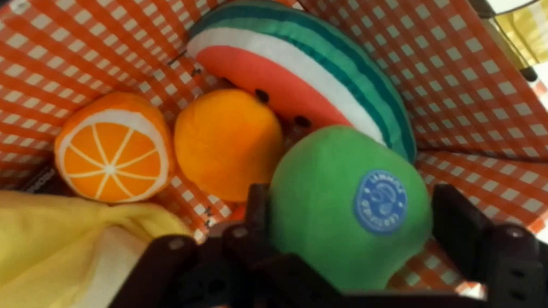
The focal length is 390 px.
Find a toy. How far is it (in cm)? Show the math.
Position in the image: (349, 196)
Edges: (280, 164), (416, 252)
Size in pixels = sqrt((416 - 280)^2 + (252 - 164)^2) = 162 px
Real size ≈ 6.0 cm
Depth = focal length * real size / size in pixels = 390 * 6.0 / 162 = 14.4 cm
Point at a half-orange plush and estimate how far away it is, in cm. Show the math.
Position in the image: (113, 140)
Edges: (63, 178), (167, 126)
Size in pixels = sqrt((167 - 63)^2 + (178 - 126)^2) = 116 px
Real size ≈ 5.3 cm
Depth = focal length * real size / size in pixels = 390 * 5.3 / 116 = 17.8 cm
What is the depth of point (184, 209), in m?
0.222
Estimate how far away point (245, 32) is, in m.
0.170
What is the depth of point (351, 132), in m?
0.155
